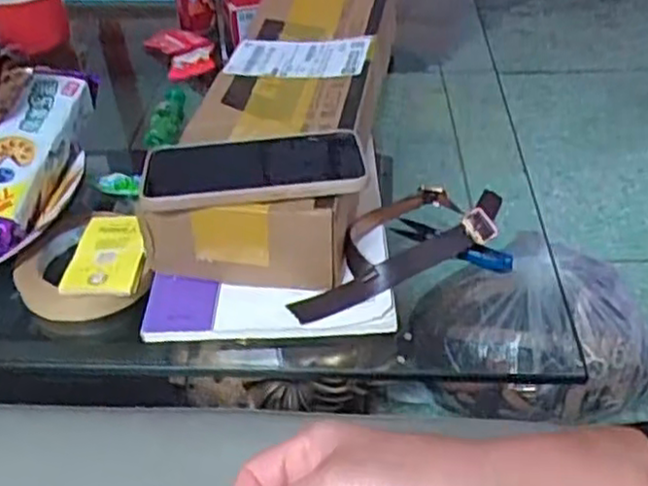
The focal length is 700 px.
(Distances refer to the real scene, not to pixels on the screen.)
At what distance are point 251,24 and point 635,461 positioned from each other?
0.720 m

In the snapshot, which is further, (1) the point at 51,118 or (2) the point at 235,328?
(1) the point at 51,118

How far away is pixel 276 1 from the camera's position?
0.881m

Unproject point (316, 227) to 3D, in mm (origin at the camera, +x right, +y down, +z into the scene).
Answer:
(-5, -10, 475)

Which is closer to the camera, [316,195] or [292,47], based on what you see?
[316,195]

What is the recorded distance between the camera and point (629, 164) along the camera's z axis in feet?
4.861

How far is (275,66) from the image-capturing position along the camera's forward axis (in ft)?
2.152

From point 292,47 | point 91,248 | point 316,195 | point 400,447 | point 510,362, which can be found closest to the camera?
point 400,447

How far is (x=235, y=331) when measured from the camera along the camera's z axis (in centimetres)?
48.3

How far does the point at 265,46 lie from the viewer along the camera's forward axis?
694 mm

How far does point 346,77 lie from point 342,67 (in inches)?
1.10

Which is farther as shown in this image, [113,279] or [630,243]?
[630,243]

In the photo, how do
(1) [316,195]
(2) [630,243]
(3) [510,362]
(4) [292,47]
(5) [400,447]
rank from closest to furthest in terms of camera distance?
1. (5) [400,447]
2. (1) [316,195]
3. (4) [292,47]
4. (3) [510,362]
5. (2) [630,243]

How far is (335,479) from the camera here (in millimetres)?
286

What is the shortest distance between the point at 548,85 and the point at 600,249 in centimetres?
81.5

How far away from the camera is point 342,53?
675 mm

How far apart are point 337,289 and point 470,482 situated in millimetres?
231

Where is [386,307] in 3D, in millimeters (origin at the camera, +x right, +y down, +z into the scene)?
(42, 44, 478)

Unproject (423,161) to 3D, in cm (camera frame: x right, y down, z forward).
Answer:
(21.3, -17.5, 152.5)

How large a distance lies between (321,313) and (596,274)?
529 mm

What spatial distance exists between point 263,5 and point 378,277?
0.533 metres

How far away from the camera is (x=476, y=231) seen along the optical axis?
523 millimetres

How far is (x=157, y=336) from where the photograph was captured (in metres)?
0.487
